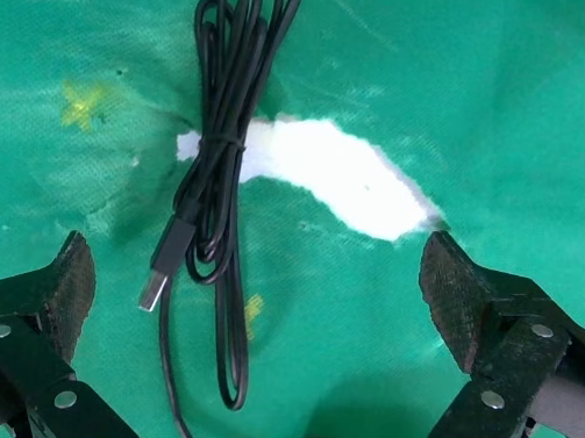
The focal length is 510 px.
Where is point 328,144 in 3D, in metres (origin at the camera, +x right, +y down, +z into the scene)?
(0.013, -0.029, 0.201)

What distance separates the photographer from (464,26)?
222 millimetres

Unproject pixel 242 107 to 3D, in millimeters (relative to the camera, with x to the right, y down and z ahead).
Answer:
(-17, -38, 172)

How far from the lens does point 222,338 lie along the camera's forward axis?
18.3cm

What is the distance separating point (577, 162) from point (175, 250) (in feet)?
0.618

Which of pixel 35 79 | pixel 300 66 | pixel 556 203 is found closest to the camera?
pixel 35 79

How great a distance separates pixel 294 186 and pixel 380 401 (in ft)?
0.314

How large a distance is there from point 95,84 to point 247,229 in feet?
0.246

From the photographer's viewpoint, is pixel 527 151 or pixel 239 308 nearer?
pixel 239 308

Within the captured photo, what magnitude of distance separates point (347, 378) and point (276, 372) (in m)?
0.030

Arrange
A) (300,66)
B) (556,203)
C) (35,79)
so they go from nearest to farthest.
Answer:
(35,79) → (300,66) → (556,203)

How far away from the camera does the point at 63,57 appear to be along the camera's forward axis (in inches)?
6.40

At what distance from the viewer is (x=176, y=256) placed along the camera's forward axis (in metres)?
0.166

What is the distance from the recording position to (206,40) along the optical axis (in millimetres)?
171

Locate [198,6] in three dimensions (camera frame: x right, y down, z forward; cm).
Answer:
(-3.3, -7.4, 17.2)

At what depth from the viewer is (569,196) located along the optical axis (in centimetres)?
24.6

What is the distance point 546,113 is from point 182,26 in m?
0.164

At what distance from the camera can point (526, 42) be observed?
235 millimetres

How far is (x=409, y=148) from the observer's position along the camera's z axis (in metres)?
0.214

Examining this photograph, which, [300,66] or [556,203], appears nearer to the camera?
[300,66]

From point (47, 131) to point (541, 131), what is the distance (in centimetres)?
20.6

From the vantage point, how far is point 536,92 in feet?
0.779

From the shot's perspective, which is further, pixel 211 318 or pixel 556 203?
pixel 556 203
